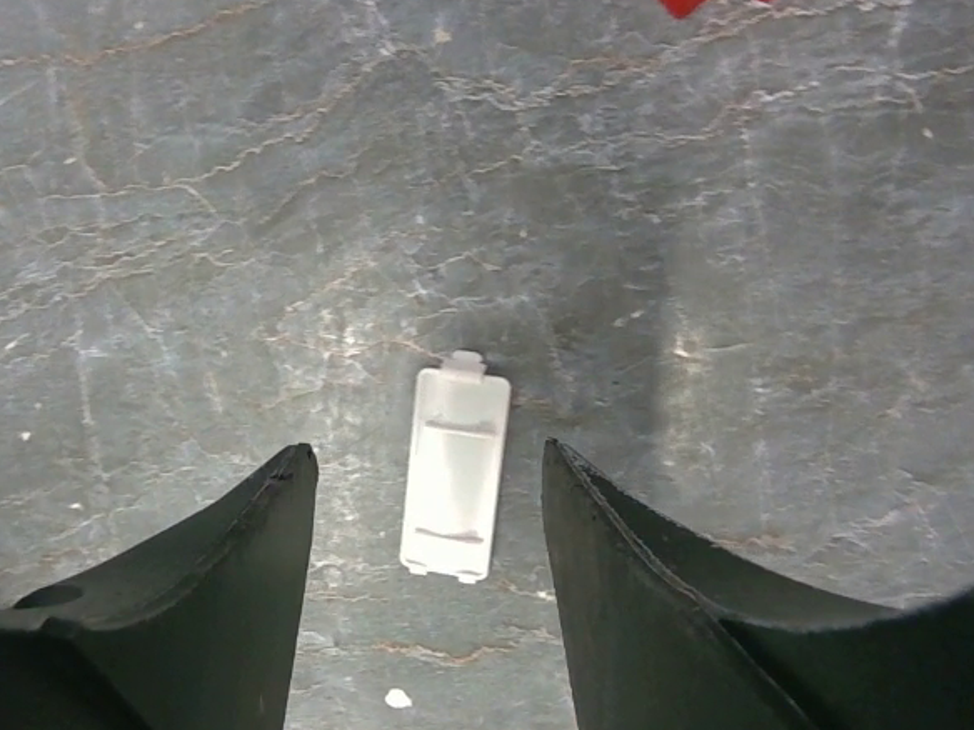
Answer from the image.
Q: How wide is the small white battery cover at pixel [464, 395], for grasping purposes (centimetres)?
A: 2.4 centimetres
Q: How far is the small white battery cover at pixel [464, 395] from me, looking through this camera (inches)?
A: 7.3 inches
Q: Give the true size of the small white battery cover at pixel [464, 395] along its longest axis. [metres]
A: 0.061 metres
